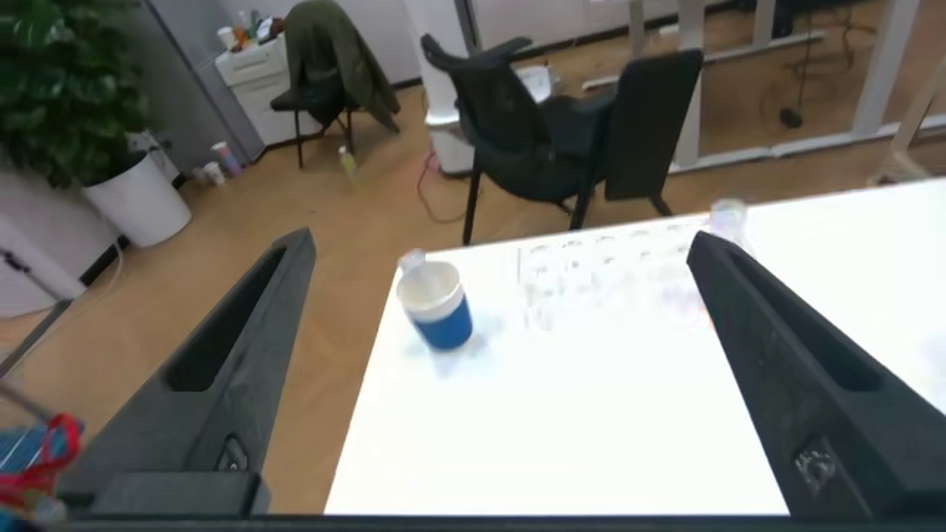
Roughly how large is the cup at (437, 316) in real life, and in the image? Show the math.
Actual span: about 10.7 cm
Edge pixels: (419, 260), (448, 348)
Apparent span = sqrt((448 - 419)^2 + (348 - 260)^2) = 93 px
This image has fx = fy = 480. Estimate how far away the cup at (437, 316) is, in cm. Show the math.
Distance = focal length * actual span / apparent span = 480 * 10.7 / 93 = 55.2 cm
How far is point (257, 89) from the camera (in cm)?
291.0
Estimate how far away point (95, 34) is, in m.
2.158
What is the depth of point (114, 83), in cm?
215.9
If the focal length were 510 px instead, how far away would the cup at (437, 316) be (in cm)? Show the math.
Distance = focal length * actual span / apparent span = 510 * 10.7 / 93 = 58.7 cm
